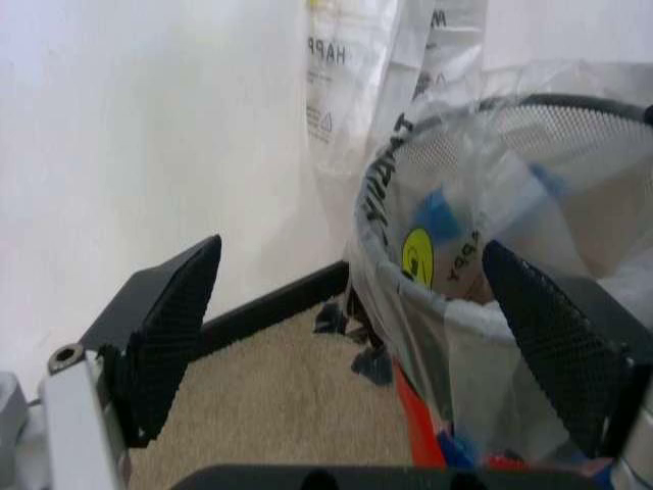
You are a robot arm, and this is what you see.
**Question:** What distance separates the bag at [449, 204] from the camera? A rough figure will do.
**Answer:** 0.34 m.

**Question:** What distance separates the spot at [525, 331] from the camera? A rough figure will do.
**Answer:** 0.10 m.

**Question:** What distance separates the spot at [308, 328] from the camera? A rough figure will do.
**Answer:** 0.55 m.

**Question:** What distance separates the spot at [310, 85] from the camera? A rough figure will do.
**Answer:** 0.42 m.

**Question:** What distance separates the spot at [201, 78] from the camera? A rough figure will do.
**Answer:** 0.41 m.

